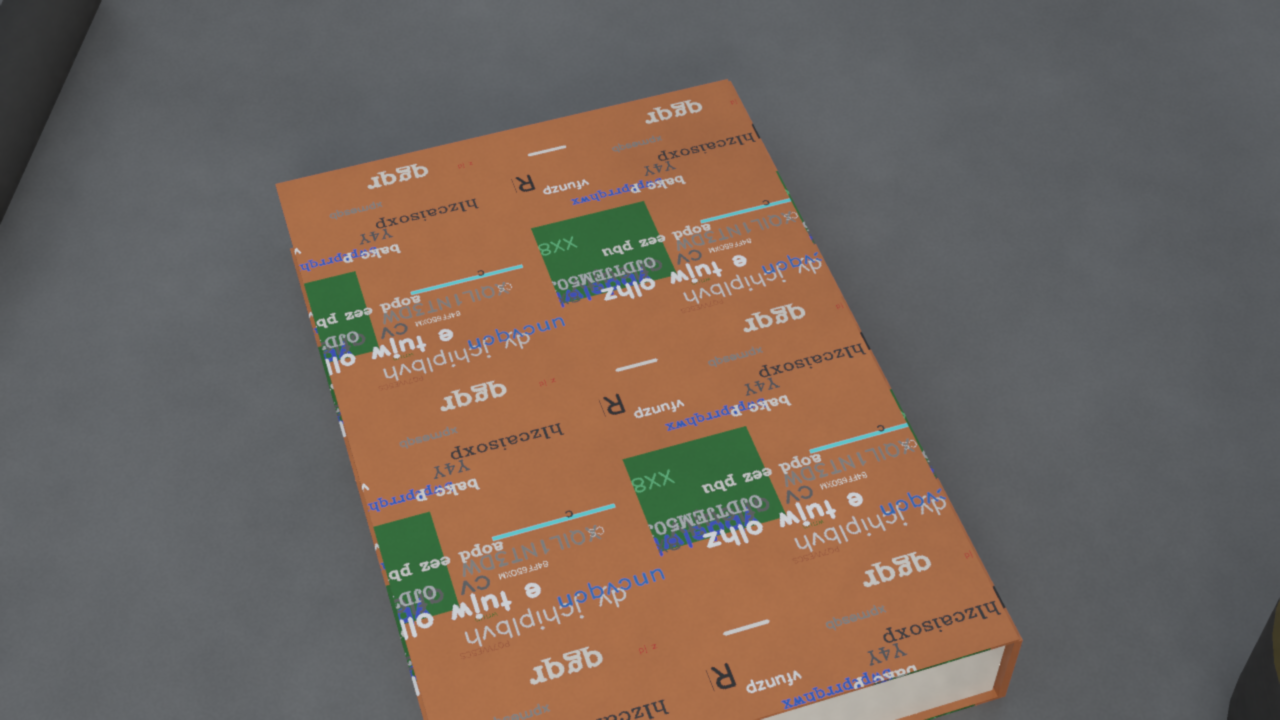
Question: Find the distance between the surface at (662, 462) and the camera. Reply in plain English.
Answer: Somewhere near 428 millimetres.

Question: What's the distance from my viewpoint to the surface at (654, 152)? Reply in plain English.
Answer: It's about 491 millimetres away.

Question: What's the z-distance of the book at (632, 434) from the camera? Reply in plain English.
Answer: The camera is 433 millimetres from the book at (632, 434).

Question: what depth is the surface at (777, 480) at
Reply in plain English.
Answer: The camera is 425 millimetres from the surface at (777, 480).

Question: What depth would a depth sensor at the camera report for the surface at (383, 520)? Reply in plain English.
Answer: About 419 millimetres.

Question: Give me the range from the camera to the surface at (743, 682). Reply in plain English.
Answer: 393 millimetres from the camera.

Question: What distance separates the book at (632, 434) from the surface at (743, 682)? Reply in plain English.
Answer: Looks like 69 millimetres.

